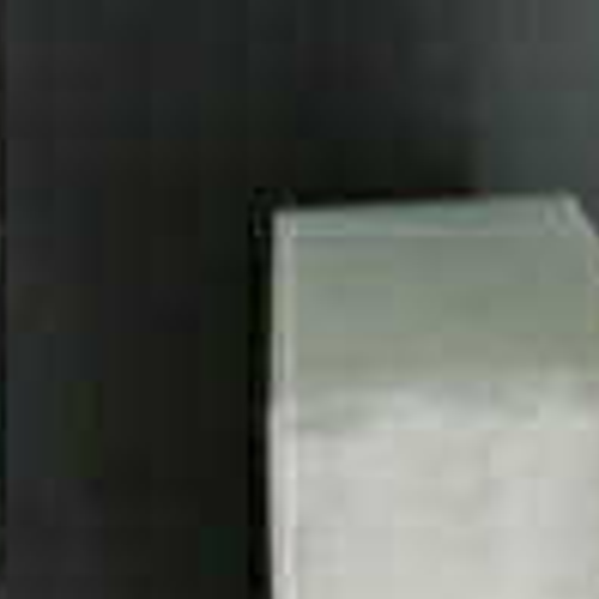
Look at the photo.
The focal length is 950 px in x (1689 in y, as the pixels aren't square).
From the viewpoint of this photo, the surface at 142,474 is 11.5 cm away.
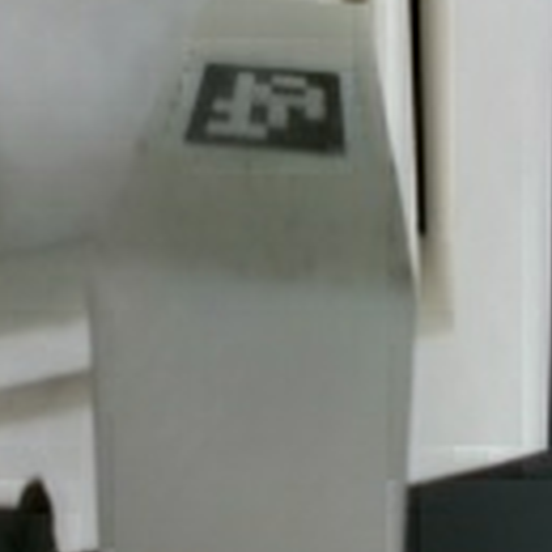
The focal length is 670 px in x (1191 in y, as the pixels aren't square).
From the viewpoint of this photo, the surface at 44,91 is 15.9 cm away.
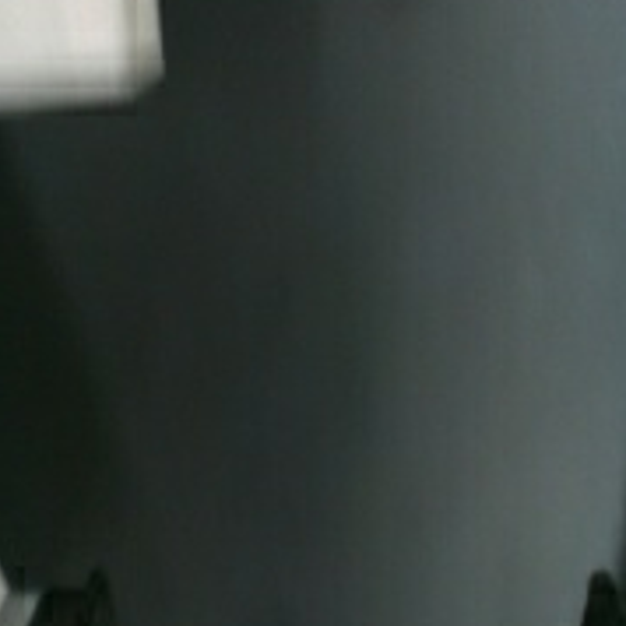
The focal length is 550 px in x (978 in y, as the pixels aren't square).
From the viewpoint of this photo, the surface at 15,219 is 13.1 cm away.
